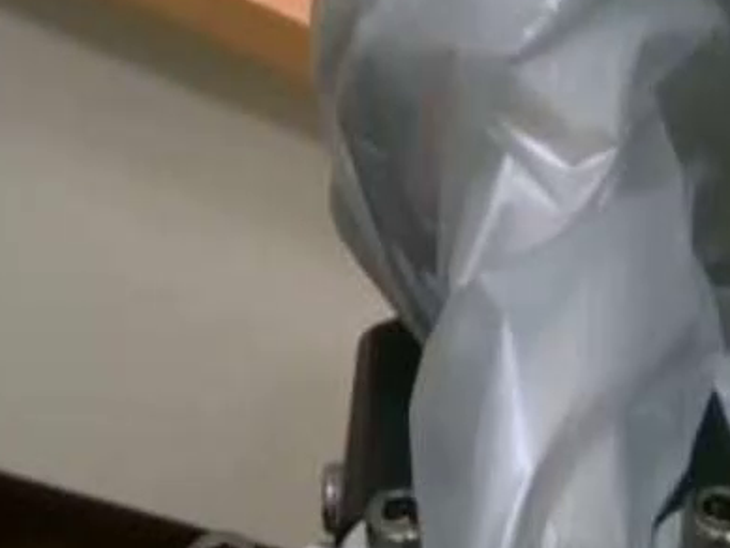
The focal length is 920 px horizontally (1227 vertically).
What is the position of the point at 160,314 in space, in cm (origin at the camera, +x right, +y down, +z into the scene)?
(-5.9, 0.9, 27.2)

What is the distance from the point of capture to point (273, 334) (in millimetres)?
278

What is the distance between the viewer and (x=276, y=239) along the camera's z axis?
265mm

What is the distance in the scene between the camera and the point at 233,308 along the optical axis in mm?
273

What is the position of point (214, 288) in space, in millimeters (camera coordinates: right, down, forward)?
(-43, 3, 270)

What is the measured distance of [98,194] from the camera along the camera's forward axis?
10.03 inches

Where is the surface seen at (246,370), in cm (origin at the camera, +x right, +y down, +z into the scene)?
(-3.5, 2.2, 28.3)

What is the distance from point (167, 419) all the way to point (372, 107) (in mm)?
170

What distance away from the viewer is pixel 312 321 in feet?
0.910

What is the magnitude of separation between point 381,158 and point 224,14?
0.317ft

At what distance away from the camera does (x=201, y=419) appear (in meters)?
0.288

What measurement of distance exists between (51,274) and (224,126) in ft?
0.197

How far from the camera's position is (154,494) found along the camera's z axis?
0.297 meters

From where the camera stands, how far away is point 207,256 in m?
0.265

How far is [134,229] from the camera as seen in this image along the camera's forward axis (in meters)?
0.260
